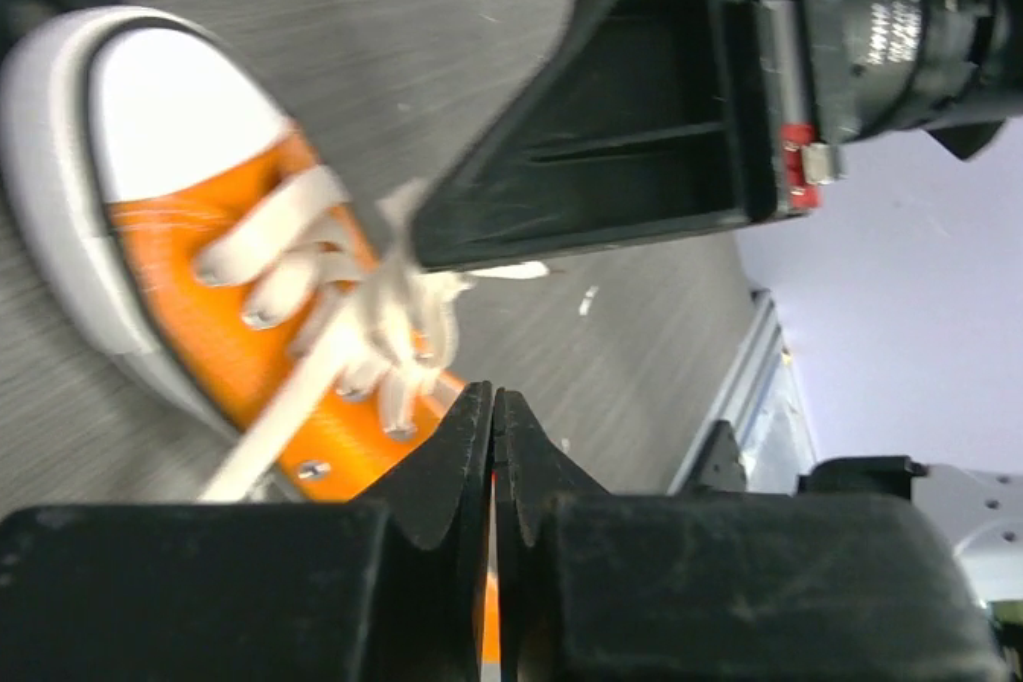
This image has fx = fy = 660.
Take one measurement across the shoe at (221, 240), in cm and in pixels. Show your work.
Real size ≈ 8.1 cm
Edge pixels: (113, 355), (310, 148)
Size in the image = √((310 - 113)² + (355 - 148)²) = 286 px
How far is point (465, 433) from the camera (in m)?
0.111
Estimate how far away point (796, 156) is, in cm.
14.8
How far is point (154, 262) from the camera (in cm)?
16.1
